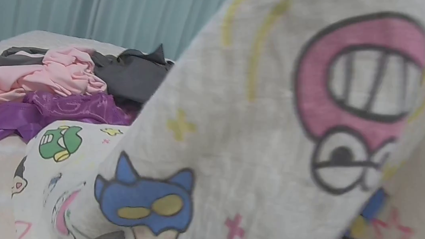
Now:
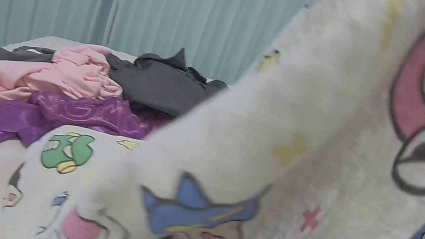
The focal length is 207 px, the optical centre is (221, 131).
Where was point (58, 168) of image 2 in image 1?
[55, 158]
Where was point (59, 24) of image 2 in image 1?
[43, 17]
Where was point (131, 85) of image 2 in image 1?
[115, 80]
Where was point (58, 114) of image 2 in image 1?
[52, 110]
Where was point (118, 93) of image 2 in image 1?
[103, 88]
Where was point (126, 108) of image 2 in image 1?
[111, 102]
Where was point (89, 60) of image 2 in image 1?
[76, 60]
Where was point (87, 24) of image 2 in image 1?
[70, 16]
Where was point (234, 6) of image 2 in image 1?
out of view
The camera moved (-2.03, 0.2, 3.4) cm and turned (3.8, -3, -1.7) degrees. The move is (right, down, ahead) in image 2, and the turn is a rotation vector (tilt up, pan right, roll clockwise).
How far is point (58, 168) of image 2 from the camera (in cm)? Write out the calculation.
Match in image 1: (55, 158)
Lens distortion: too large to triangulate
Depth: about 13.2 cm
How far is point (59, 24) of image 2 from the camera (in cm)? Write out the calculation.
Match in image 1: (43, 17)
Lens distortion: too large to triangulate
Depth: about 98.2 cm
